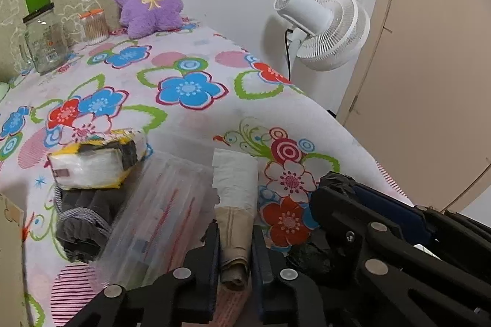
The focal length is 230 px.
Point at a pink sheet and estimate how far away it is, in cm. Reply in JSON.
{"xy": [226, 319], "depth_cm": 10.4}
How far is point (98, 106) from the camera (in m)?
0.224
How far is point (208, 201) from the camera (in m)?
0.159
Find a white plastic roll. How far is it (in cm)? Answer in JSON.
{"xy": [235, 178], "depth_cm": 13.4}
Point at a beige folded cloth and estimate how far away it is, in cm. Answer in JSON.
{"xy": [234, 235], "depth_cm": 10.4}
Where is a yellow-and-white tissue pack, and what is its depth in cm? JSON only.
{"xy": [98, 162], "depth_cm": 11.3}
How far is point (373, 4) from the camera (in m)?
0.663
